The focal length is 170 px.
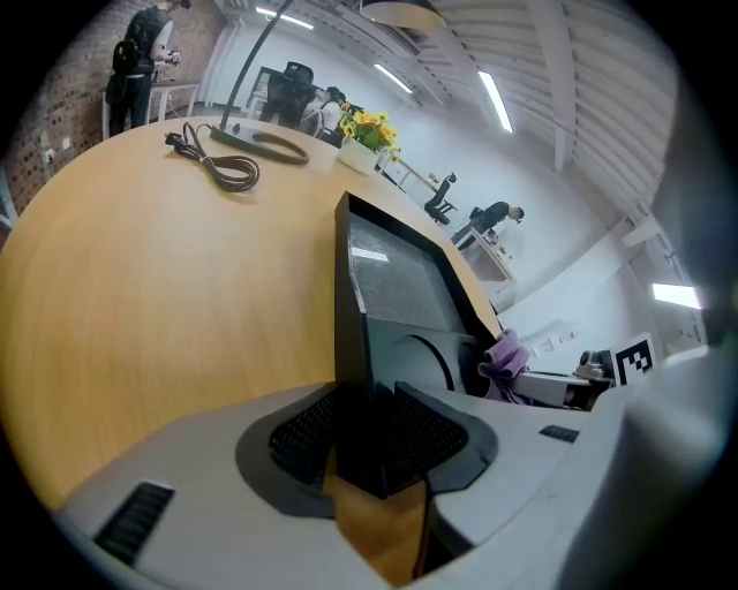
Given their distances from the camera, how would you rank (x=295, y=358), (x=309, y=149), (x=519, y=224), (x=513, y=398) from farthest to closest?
(x=519, y=224) → (x=309, y=149) → (x=513, y=398) → (x=295, y=358)

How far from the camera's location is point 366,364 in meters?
0.11

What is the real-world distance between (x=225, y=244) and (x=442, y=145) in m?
4.83

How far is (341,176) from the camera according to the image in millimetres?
370

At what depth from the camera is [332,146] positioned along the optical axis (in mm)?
544

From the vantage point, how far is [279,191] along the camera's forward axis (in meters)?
0.20

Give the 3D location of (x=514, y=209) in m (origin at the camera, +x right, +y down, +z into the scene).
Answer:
(2.503, -1.450, 2.314)

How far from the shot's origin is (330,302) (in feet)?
0.51

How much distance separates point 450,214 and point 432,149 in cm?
174.4

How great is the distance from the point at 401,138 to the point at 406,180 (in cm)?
133.4

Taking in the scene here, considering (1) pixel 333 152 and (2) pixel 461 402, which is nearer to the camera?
(2) pixel 461 402

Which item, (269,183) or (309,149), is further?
(309,149)

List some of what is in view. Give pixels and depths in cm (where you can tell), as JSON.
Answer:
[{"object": "tray", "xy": [397, 278]}, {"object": "cloth", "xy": [504, 361], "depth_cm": 17.4}]

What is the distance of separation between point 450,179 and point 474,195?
23.23 inches

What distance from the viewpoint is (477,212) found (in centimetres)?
263.3

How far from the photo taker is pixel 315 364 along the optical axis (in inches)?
4.56

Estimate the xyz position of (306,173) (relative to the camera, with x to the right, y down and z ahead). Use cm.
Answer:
(-11.7, -22.5, 27.9)

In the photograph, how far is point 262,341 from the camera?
104 mm
